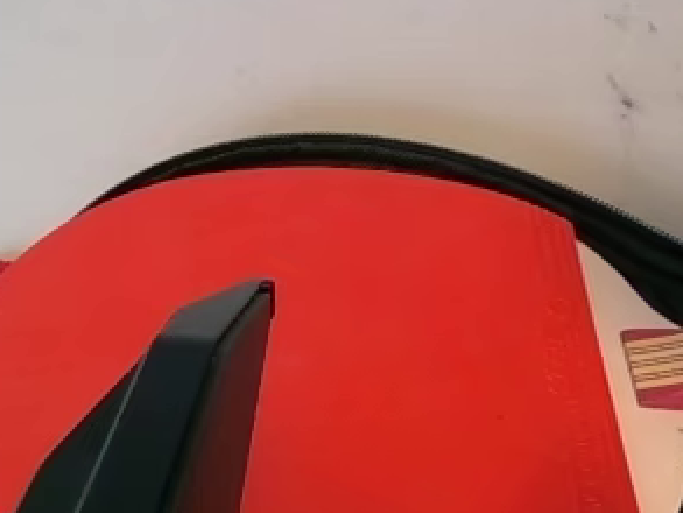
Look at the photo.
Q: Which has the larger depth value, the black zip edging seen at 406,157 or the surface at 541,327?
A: The black zip edging seen at 406,157.
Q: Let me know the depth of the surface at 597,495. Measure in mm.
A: 200mm.
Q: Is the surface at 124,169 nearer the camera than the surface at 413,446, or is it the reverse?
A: The surface at 413,446.
